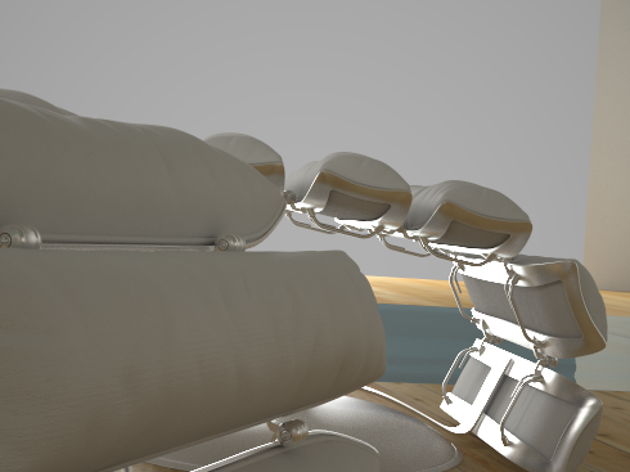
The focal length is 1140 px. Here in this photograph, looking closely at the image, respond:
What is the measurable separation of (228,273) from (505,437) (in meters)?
0.91

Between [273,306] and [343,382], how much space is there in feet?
0.54

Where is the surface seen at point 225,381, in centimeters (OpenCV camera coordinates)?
(-5, 9, 69)

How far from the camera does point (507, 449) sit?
1.55 m

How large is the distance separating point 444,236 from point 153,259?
89 cm

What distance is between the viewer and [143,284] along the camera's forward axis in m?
0.63

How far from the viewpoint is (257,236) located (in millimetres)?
1014

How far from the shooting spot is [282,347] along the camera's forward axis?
77 centimetres

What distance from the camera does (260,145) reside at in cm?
143

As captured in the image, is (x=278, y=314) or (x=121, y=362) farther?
(x=278, y=314)

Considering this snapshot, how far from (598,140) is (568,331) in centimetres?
674

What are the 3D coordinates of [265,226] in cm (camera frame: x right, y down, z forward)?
(-4, -1, 103)

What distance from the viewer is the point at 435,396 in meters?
2.25

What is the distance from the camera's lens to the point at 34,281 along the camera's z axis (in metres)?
0.56

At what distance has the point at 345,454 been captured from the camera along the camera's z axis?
975mm

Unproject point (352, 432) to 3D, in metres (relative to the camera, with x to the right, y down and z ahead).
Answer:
(0.05, 0.27, 1.54)

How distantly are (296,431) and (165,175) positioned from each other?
225 mm

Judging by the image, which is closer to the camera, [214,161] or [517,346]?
[214,161]

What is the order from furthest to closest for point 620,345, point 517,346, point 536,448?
1. point 620,345
2. point 517,346
3. point 536,448

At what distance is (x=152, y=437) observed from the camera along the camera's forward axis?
0.64 m

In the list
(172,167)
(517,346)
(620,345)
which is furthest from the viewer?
(620,345)

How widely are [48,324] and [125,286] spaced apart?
7 cm

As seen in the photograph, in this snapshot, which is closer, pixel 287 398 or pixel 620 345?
pixel 287 398
